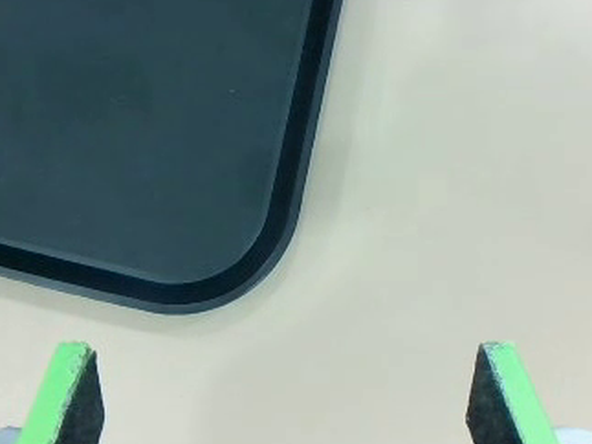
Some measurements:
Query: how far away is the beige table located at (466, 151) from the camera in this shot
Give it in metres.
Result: Looks like 0.350 m.
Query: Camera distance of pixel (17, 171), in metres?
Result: Somewhere near 0.313 m.
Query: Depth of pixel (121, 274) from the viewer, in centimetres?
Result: The depth is 31.9 cm.
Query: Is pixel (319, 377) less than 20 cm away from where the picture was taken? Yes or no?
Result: No.
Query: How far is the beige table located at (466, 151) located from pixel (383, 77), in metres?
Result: 0.060 m
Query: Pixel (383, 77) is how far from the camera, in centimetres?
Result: Looks like 34.5 cm.
